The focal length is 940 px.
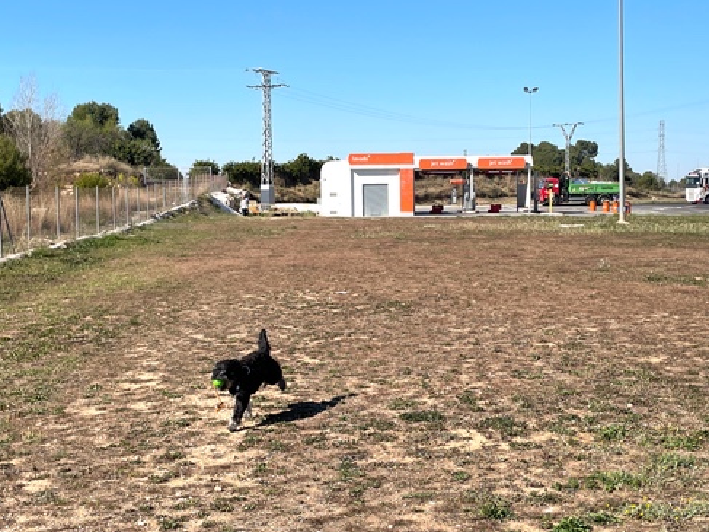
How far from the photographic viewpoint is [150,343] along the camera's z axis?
36.5ft

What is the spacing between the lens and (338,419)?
24.2 feet

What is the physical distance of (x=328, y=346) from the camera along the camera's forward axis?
10720mm

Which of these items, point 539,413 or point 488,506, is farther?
point 539,413

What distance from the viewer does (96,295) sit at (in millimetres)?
15952

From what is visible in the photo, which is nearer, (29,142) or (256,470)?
(256,470)

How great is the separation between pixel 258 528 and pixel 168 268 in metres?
16.3

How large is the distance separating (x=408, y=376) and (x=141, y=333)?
435 centimetres

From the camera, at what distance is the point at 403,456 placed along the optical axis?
6.28 m

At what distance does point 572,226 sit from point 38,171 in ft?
116

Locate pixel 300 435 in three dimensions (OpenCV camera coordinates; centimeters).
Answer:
(-39, 124, 696)

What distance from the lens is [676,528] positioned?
15.7 feet

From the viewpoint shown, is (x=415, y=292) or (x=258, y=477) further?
(x=415, y=292)

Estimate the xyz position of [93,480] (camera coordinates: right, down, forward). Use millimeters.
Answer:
(-1601, 1325, 5945)

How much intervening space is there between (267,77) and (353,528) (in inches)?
3071

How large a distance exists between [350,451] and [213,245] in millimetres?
22504

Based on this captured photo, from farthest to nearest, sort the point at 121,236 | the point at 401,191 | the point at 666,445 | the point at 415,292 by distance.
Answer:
the point at 401,191 → the point at 121,236 → the point at 415,292 → the point at 666,445

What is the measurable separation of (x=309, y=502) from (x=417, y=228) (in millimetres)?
35006

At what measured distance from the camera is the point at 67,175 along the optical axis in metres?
63.8

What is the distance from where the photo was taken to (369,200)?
58.7m

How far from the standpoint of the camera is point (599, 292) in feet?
50.6

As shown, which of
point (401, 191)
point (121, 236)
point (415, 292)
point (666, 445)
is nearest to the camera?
point (666, 445)

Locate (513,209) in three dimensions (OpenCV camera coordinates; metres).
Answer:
(11.29, -4.02, 65.98)
